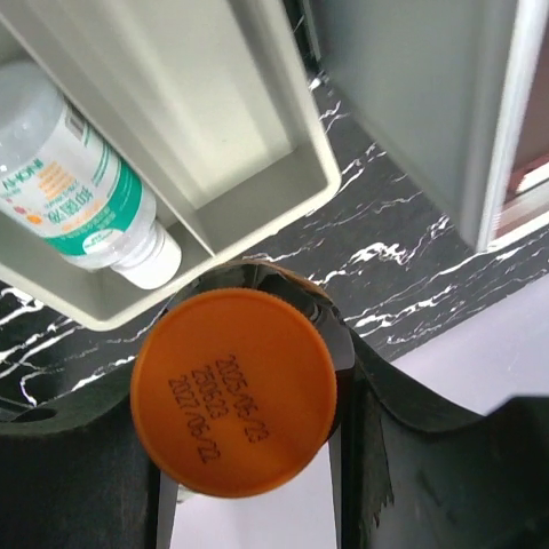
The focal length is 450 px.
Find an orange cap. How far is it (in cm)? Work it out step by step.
Pixel: (233, 383)
Edges: (233, 288), (233, 496)
Size in pixels = 496 - 288 = 208 px
Actual size ≈ 3.2 cm
Depth = focal length * actual size / size in pixels = 450 * 3.2 / 208 = 6.9 cm
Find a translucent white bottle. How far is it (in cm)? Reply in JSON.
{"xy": [9, 137], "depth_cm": 13.0}
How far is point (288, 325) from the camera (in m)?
0.070
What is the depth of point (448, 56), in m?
0.104
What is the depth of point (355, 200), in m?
0.288
